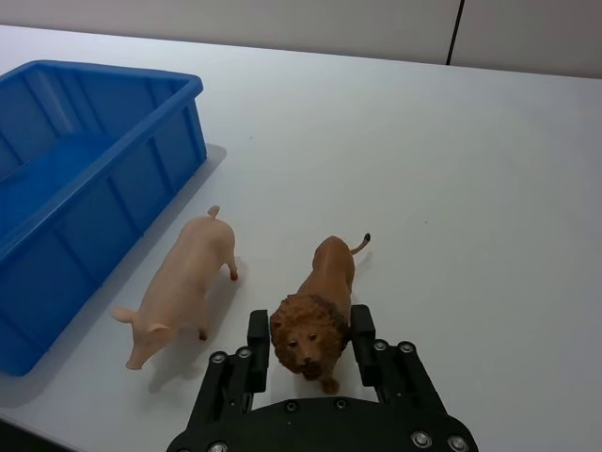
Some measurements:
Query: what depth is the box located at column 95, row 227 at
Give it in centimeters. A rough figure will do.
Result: 23 centimeters
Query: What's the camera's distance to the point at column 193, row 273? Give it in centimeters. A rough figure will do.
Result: 20 centimeters
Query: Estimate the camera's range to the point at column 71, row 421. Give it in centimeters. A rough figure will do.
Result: 19 centimeters
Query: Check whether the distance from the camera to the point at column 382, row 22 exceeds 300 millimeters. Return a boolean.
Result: True
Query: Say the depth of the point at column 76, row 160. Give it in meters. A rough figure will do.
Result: 0.34 meters
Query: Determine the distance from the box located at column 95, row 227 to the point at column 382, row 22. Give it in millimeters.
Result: 410 millimeters
